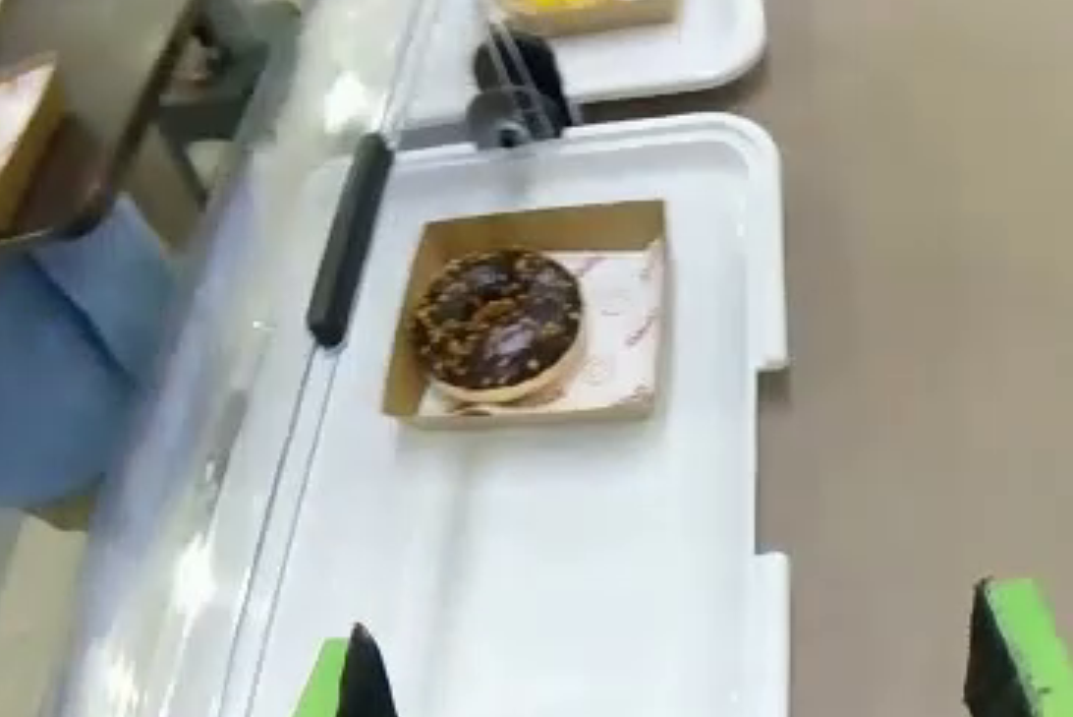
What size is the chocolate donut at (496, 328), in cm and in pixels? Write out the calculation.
Real size: about 9.1 cm
Edge pixels: (411, 326), (582, 326)
Size in pixels = 582 - 411 = 171 px
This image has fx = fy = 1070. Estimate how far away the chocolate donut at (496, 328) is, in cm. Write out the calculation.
Distance = focal length * real size / size in pixels = 1070 * 9.1 / 171 = 56.9 cm
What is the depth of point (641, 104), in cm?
66.4
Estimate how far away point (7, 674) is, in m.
1.555
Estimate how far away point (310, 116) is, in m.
0.433
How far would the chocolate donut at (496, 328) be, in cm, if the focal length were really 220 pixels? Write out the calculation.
Distance = focal length * real size / size in pixels = 220 * 9.1 / 171 = 11.7 cm
